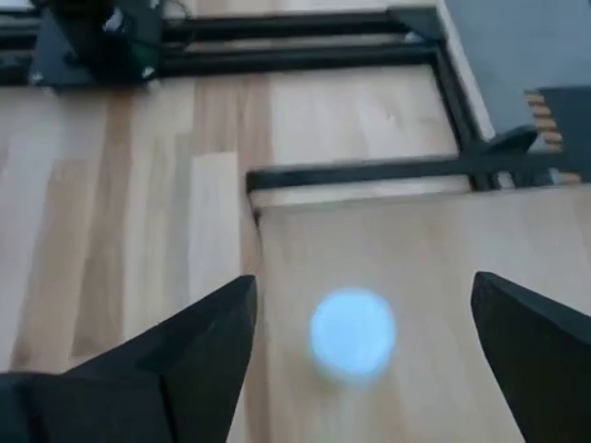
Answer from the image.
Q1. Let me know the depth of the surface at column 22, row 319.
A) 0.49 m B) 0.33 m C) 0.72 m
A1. B

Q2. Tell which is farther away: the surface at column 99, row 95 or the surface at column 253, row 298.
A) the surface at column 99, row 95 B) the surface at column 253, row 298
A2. A

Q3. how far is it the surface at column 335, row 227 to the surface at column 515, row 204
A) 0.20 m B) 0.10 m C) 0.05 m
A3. B

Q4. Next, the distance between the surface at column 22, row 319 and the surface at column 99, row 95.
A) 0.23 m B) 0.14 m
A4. A

